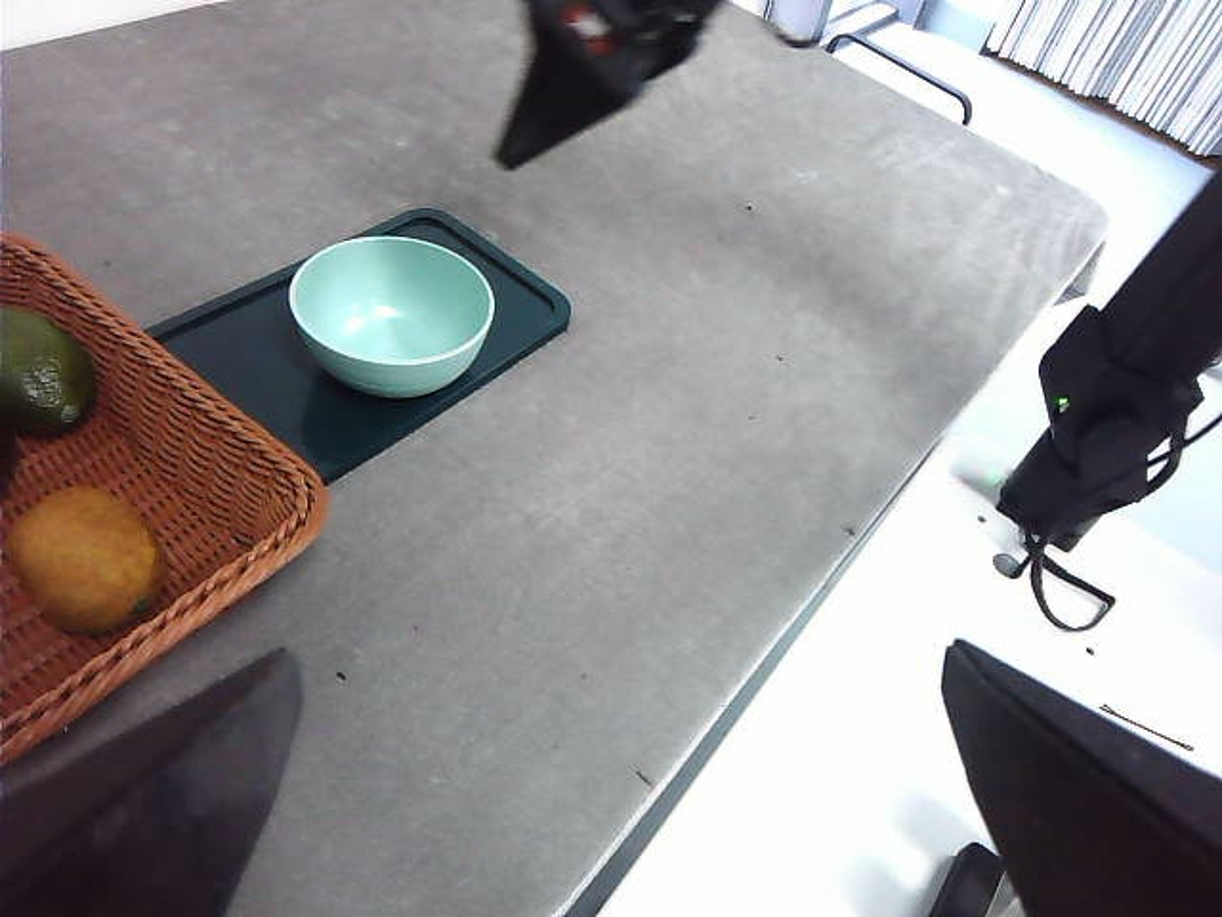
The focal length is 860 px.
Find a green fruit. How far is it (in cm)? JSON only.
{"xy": [42, 369], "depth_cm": 44.9}
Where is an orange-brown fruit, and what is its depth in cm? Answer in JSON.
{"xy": [83, 554], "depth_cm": 39.0}
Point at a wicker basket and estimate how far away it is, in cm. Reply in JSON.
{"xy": [212, 480], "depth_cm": 45.7}
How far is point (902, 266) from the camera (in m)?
0.79
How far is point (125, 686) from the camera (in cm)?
41.1
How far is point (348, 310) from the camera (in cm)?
57.9
